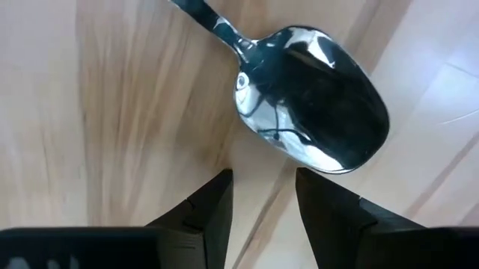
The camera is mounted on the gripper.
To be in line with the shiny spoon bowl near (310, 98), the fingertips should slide 0.6 in to the right.
